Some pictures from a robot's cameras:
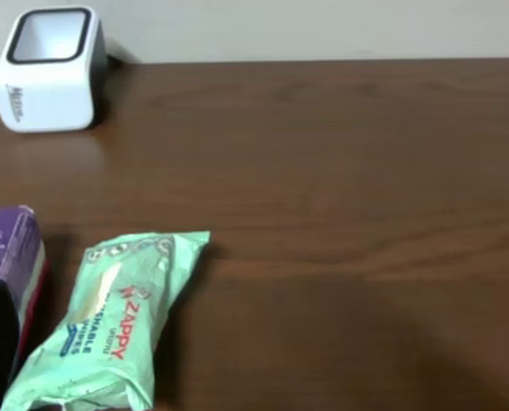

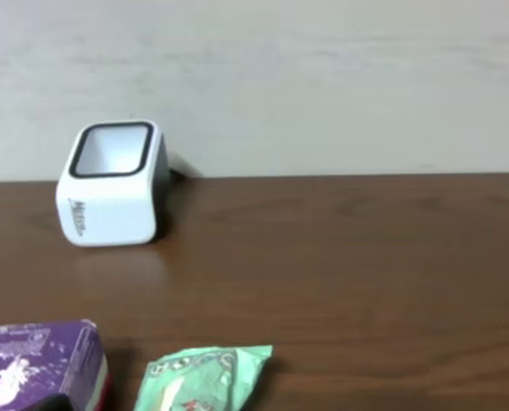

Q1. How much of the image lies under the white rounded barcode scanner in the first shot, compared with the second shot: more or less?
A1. more

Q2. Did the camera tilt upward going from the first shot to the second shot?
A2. yes

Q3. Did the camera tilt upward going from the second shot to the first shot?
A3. no

